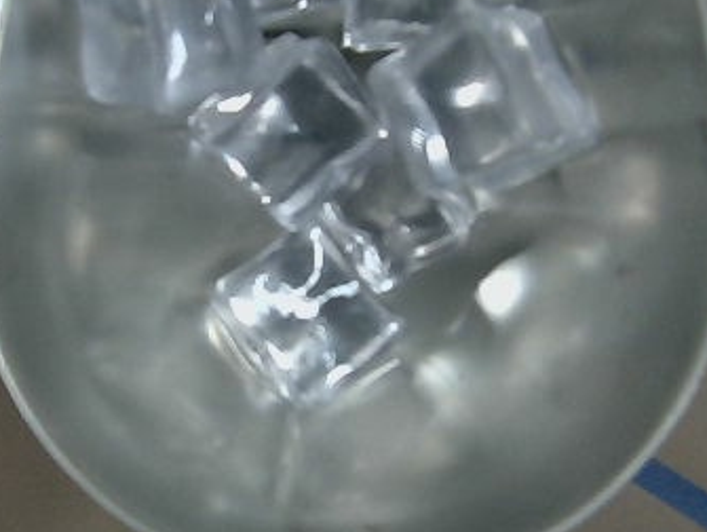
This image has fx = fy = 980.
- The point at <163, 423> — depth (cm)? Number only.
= 13.9
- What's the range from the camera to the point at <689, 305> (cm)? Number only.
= 14.9
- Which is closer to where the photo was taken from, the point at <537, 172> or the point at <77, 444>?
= point at <77, 444>
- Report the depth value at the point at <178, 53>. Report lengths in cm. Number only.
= 15.2
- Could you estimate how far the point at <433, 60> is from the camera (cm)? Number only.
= 15.4
